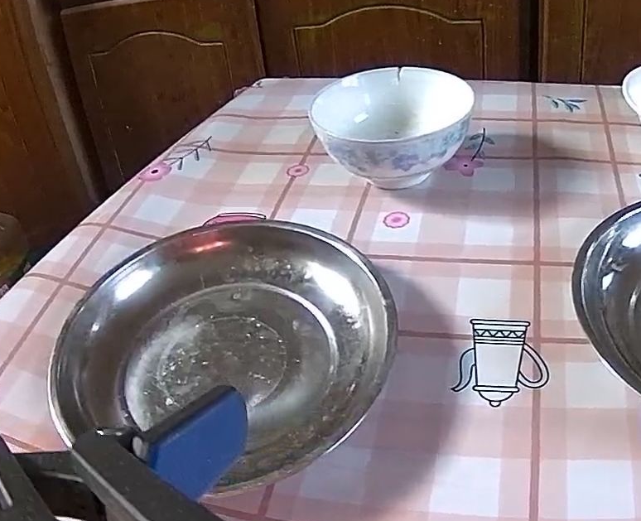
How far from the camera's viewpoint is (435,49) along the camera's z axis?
796 millimetres

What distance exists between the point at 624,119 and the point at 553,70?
0.874 ft

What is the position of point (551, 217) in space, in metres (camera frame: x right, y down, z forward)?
(0.169, -0.032, 0.431)

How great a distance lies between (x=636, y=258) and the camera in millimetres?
366

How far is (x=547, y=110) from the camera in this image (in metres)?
0.553

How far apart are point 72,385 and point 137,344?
0.190ft

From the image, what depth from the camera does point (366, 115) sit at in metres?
0.509

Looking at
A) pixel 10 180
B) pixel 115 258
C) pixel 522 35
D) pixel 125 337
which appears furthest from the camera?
pixel 10 180

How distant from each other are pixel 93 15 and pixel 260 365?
78.6 cm

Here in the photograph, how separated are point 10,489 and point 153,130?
3.250ft

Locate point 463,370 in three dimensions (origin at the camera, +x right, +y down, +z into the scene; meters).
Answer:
(0.081, 0.064, 0.344)

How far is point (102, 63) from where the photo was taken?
3.157 ft

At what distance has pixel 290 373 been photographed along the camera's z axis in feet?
1.191

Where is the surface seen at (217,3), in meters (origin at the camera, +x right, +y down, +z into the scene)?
(-0.162, -0.367, 0.837)

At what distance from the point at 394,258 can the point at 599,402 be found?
0.573 ft

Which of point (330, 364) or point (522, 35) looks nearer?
point (330, 364)

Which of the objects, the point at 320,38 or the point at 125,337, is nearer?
the point at 125,337

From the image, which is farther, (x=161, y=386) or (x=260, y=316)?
(x=260, y=316)

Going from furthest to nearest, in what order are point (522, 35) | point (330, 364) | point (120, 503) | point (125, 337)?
point (522, 35), point (125, 337), point (330, 364), point (120, 503)

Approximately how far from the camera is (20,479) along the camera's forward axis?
0.085m

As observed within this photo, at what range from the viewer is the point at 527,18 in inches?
29.09

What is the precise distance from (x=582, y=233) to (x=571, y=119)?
0.575ft

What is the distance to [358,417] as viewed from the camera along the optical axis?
0.992 feet
